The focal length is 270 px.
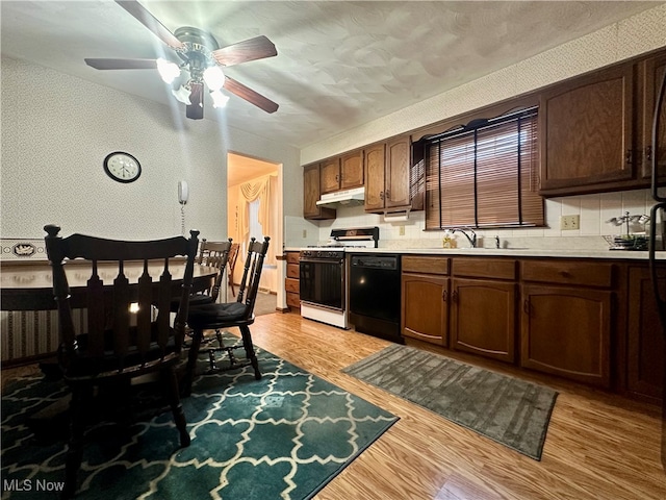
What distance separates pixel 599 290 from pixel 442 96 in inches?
82.2

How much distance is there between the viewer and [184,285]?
1.21m

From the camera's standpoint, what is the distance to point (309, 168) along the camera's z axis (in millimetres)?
4188

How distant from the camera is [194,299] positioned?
226cm

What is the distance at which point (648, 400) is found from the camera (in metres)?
1.51

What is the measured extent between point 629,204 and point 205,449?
10.1ft

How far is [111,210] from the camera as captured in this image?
2689 mm

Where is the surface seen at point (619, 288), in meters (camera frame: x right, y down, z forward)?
(1.67, 0.22, 1.60)

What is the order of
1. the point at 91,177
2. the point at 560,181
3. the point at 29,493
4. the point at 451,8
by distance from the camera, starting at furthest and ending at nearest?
the point at 91,177 → the point at 560,181 → the point at 451,8 → the point at 29,493

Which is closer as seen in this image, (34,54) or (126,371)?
(126,371)

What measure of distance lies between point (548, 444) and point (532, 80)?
8.06 ft

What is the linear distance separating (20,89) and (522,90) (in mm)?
4081

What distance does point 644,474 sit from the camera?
1.11 meters

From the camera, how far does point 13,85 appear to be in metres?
2.21

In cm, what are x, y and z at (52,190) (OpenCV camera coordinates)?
(-246, -53, 240)

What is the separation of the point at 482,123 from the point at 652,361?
6.98 feet

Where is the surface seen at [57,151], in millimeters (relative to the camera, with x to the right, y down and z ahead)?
(-2429, -868, 2416)

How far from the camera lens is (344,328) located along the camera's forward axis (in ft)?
10.1

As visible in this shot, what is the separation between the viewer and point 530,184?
2402 mm

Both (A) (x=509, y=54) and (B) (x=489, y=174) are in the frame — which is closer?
(A) (x=509, y=54)

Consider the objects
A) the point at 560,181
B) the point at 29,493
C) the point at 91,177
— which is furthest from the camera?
the point at 91,177

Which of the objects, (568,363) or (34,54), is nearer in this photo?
(568,363)

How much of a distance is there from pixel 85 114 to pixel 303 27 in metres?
2.20
